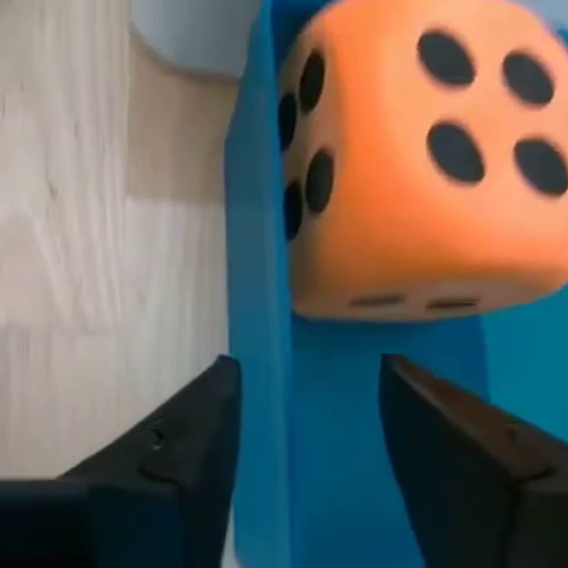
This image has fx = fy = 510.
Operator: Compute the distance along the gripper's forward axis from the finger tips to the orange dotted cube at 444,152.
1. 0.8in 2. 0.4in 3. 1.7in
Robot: 1
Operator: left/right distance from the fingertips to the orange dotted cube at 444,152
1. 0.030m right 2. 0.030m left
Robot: 1
